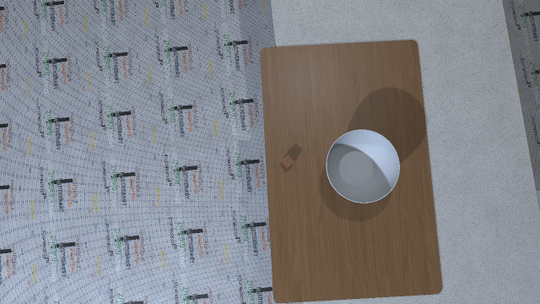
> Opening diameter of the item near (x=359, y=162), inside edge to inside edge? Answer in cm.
17
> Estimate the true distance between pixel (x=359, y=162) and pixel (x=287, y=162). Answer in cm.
18
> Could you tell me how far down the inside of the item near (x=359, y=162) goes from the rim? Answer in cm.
7
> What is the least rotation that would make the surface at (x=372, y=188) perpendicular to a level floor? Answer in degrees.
37
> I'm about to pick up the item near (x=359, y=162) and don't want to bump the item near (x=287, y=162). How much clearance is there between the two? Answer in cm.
8
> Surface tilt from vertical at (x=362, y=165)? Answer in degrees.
90
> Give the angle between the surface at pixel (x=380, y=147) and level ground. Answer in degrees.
60
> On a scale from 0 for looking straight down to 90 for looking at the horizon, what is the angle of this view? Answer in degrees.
7
